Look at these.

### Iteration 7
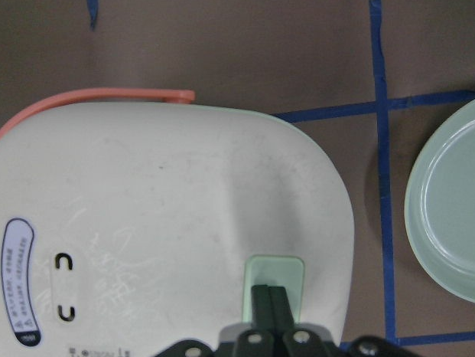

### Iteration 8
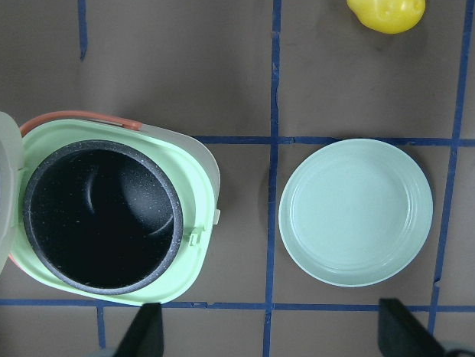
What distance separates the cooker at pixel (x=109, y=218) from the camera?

418 mm

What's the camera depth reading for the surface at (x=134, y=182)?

421 mm

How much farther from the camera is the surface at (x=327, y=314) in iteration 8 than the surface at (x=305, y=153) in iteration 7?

358 mm

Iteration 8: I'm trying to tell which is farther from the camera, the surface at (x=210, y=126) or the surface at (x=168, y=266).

the surface at (x=210, y=126)

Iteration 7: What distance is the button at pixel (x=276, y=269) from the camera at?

153 mm

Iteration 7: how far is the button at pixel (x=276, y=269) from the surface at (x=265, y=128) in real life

61 mm

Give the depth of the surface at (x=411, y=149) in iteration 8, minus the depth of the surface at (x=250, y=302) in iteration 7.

307 mm

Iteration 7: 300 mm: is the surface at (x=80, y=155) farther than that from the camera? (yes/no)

no

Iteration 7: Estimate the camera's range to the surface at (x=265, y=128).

153 mm

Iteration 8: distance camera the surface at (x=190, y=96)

460 mm

